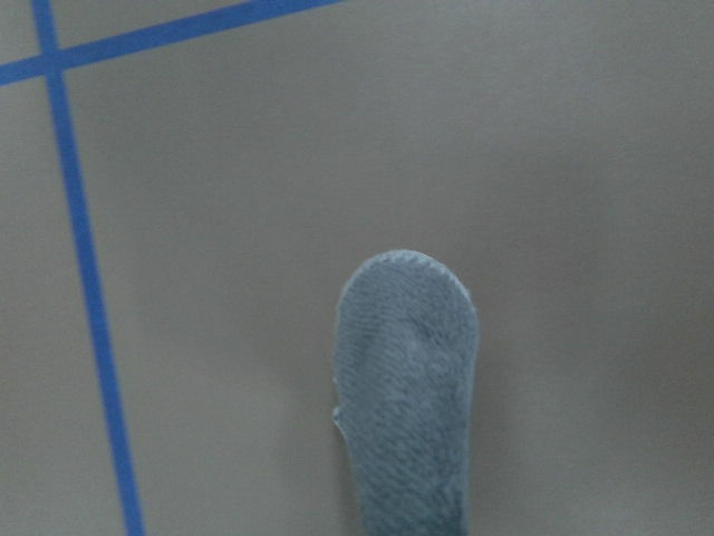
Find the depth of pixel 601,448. About 220 millimetres
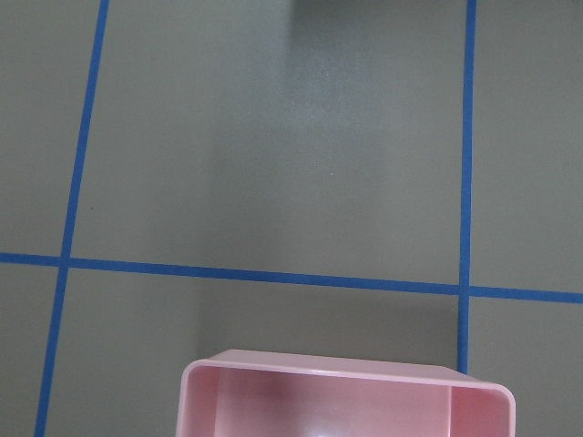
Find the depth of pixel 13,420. About 413 millimetres
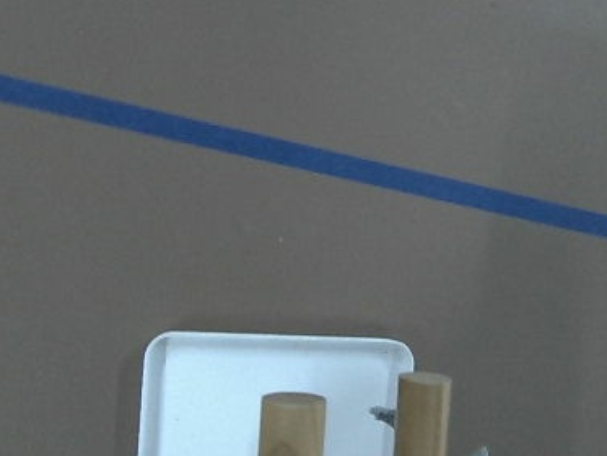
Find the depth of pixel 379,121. About 311 millimetres
